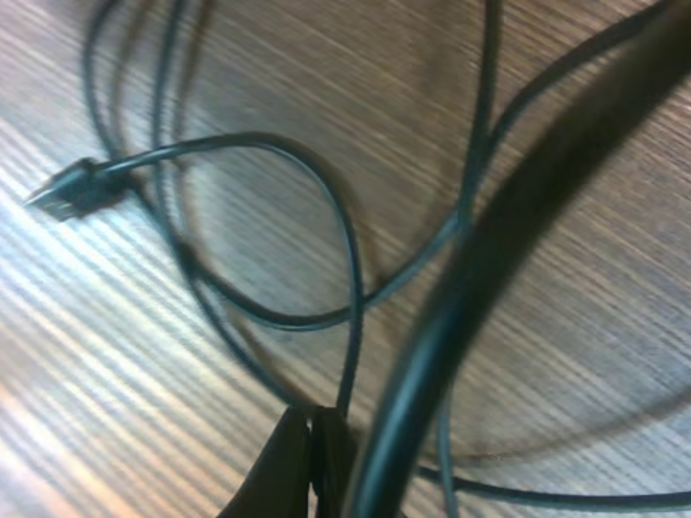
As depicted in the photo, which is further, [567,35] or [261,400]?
[261,400]

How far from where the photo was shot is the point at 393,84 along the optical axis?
11.8cm

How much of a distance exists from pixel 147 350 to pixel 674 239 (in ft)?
0.494

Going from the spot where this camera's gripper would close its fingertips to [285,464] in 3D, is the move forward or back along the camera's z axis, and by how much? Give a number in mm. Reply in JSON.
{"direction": "back", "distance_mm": 27}

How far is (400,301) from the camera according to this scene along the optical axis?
0.127 metres

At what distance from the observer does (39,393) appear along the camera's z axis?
170 mm

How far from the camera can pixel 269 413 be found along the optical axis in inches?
5.68

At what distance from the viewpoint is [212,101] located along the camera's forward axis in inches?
5.14

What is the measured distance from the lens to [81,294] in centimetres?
15.5

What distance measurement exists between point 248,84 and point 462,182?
64 mm

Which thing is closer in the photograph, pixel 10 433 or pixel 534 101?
pixel 534 101

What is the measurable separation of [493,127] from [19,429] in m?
0.202

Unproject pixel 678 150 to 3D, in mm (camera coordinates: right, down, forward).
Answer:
(72, -24, 106)

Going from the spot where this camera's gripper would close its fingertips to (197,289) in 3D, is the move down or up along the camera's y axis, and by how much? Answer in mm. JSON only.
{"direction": "up", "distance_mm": 25}

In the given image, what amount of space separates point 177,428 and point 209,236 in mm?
68

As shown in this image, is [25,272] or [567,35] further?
[25,272]

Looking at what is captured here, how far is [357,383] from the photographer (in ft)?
0.442

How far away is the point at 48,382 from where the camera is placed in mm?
167

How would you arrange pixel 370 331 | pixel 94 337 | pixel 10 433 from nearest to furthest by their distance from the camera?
pixel 370 331 < pixel 94 337 < pixel 10 433

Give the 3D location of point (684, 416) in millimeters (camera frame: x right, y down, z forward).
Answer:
(80, 37, 115)

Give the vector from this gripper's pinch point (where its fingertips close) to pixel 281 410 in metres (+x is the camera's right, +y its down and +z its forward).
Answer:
(-0.013, 0.012, 0.048)

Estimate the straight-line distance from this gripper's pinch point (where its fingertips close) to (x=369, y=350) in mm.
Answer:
41

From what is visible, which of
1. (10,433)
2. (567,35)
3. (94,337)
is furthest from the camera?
(10,433)

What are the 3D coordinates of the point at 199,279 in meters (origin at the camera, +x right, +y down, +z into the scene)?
(-0.045, 0.007, 0.142)

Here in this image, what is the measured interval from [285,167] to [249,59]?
1.22 inches

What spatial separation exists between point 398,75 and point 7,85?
130 millimetres

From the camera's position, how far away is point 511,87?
0.365 feet
